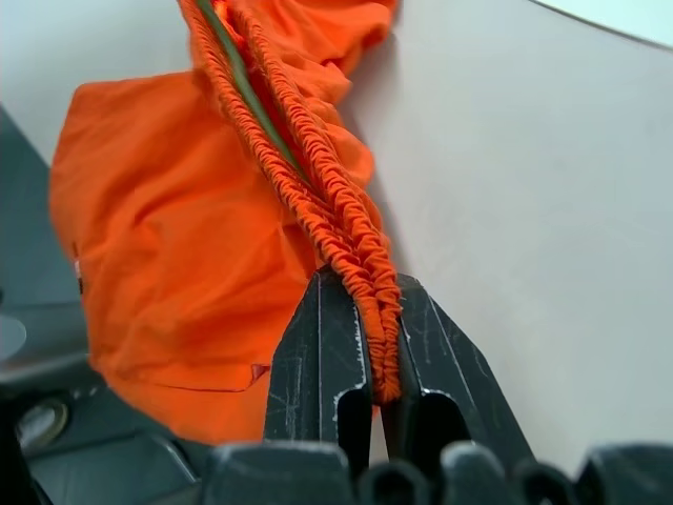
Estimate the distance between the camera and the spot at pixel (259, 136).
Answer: ~10.4cm
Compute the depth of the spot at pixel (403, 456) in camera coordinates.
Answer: ~6.2cm
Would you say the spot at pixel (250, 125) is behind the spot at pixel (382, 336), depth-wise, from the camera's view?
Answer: yep
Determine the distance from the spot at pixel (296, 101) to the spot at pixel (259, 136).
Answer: ~1.3cm
